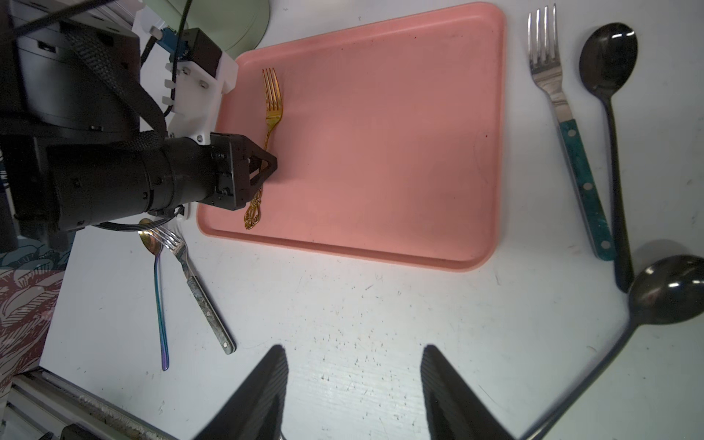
Relative to the gripper's current aim, how far over and up or down is the black spoon seen at (609, 52) in millimetres?
=> right 219 mm, up 112 mm
Should the end effector go left or right so it's aligned with the silver fork seen at (169, 239)?
=> left
What's the fingertip-to-target distance if the target is the pink tray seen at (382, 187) in millimetres?
=> 202 mm
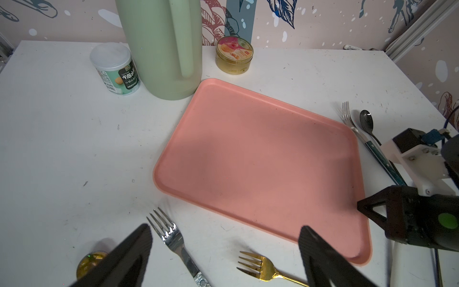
Relative to the gripper's current aim, how far over and up or down is the silver fork seen at (171, 236) in millimetres?
=> left 83 mm, down 139 mm
Should the end effector go left or right so it's aligned with the gold fork seen at (266, 272)?
=> right
What's the fingertip-to-target distance if the target is the pink tray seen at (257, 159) in millimetres?
=> 231 mm
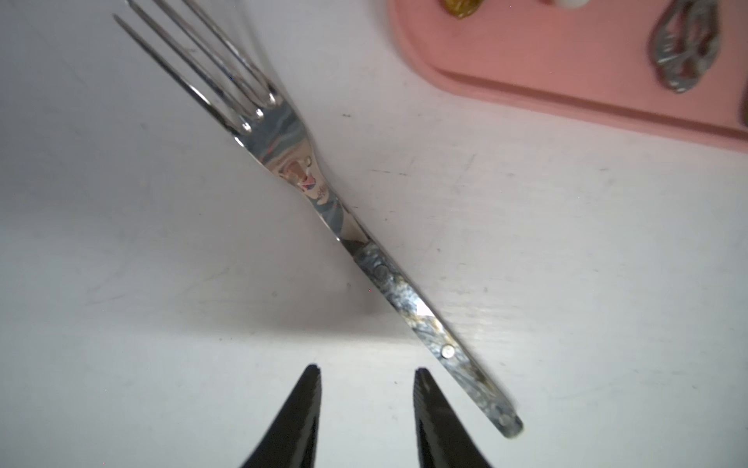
Relative to the gripper's current aim, how far over and up or down is the silver fork seen at (263, 124) in millimetres?
=> left 42 mm, up 76 mm
Should the end effector go left or right so it's aligned with the pink tray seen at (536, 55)?
=> right
